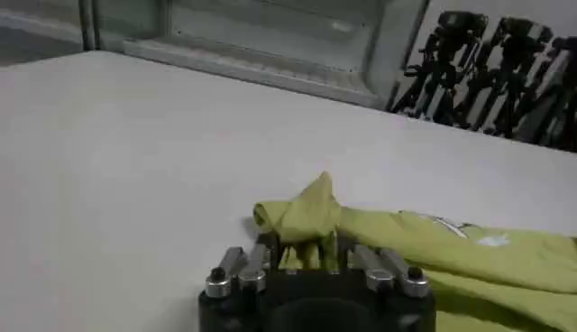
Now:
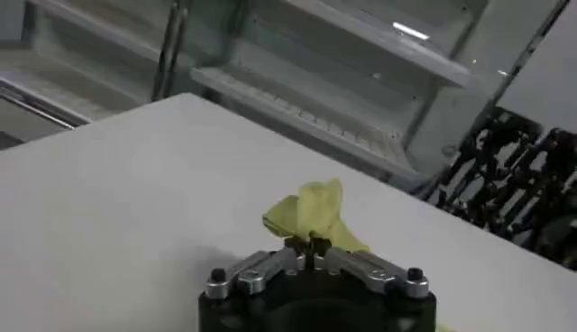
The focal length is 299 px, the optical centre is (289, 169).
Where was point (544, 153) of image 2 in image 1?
[500, 49]
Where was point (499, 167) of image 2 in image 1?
[456, 72]
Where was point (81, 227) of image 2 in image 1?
out of view
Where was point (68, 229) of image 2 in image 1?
out of view
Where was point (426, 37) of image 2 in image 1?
out of view
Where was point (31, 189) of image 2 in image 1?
out of view
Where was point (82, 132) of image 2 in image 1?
out of view
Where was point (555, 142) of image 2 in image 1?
[508, 34]
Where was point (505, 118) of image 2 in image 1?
[453, 20]
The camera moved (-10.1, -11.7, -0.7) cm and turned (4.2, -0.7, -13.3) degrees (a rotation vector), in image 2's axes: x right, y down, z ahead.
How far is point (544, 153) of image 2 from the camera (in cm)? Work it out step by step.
In image 1: (500, 49)
Lens distortion: small
Corrected for the turn = (500, 49) rotated by (-4.2, 0.7, 13.3) degrees = (520, 124)
Disparity in y = 124 - 153 = -29 px
Pixels from centre = 124 - 169 = -45 px
Depth = (focal length * move down - pixels from centre * move ahead) / disparity = (299 * (-11.7) - (-45) * (-0.7)) / (-29) = (-3498.3 - 31.5) / (-29) = -3529.8 / (-29) = 121.7 cm
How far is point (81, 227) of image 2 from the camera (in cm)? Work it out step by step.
In image 1: out of view, so can't triangulate
Depth ≈ 25.4 cm
